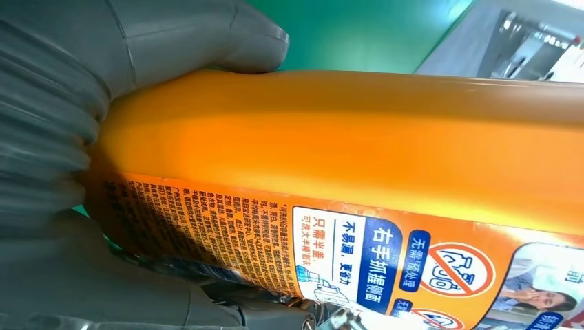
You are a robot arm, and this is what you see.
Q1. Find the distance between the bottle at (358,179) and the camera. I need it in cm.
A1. The estimated depth of the bottle at (358,179) from the camera is 7.1 centimeters.

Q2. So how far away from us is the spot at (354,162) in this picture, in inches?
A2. The estimated depth of the spot at (354,162) from the camera is 2.8 inches.

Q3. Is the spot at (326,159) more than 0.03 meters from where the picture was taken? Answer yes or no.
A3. Yes.

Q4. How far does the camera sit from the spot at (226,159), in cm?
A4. From the viewpoint of this photo, the spot at (226,159) is 7.8 centimeters away.

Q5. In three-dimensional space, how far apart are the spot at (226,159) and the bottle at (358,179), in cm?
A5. Taking depth into account, the spot at (226,159) and the bottle at (358,179) are 3.4 centimeters apart.

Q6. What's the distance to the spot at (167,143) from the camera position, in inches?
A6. From where the picture was taken, the spot at (167,143) is about 3.2 inches away.

